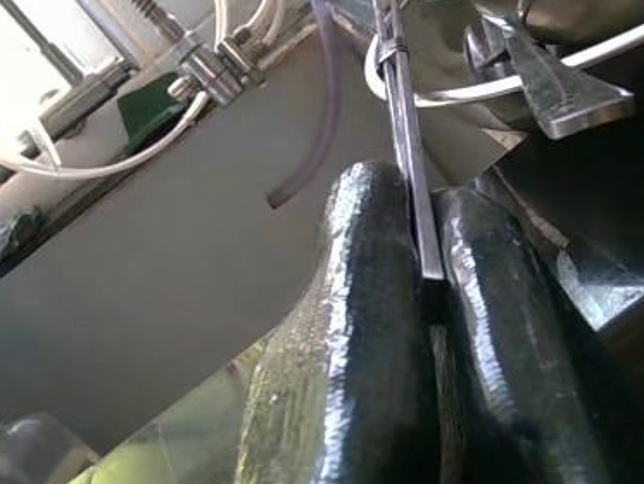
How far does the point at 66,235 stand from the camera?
0.628 m

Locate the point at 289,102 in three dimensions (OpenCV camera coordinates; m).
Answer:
(-0.029, -0.122, 0.601)

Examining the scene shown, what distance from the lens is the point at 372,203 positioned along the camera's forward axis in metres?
0.082

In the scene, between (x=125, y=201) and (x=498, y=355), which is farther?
(x=125, y=201)

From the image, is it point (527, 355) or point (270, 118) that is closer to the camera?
point (527, 355)

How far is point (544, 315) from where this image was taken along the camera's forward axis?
0.211 ft

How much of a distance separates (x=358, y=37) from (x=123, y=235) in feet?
0.940

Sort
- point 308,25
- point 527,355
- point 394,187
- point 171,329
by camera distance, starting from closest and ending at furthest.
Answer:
point 527,355 < point 394,187 < point 308,25 < point 171,329

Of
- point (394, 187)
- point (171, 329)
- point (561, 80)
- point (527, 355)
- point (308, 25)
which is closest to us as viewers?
point (527, 355)

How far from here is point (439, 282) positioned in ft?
0.240

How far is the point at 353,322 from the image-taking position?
0.063 m

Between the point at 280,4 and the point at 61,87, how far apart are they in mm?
238

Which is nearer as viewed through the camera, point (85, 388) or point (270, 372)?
point (270, 372)

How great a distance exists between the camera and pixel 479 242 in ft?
0.247

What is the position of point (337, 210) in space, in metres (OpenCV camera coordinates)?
(0.002, -0.004, 0.084)

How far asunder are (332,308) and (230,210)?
578 mm

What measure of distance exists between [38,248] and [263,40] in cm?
29.6

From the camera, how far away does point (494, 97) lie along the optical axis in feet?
0.555

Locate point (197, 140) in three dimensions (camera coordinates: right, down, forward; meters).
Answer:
(-0.109, -0.089, 0.608)

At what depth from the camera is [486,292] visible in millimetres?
68

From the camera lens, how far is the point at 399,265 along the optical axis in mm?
71

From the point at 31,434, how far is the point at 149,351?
128 millimetres

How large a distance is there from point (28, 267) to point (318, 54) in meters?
0.322
